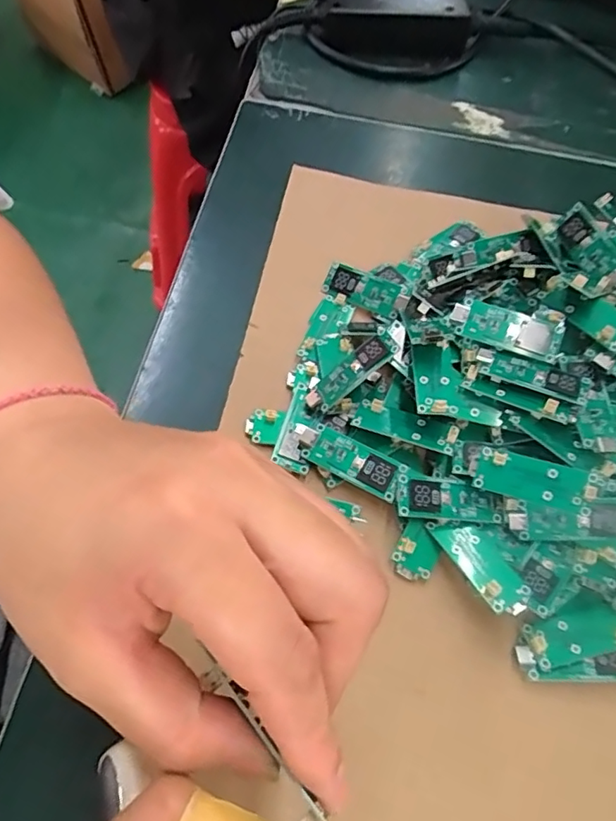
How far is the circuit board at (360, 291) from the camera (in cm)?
31.3
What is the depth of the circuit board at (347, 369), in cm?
27.2
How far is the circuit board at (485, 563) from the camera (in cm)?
23.7
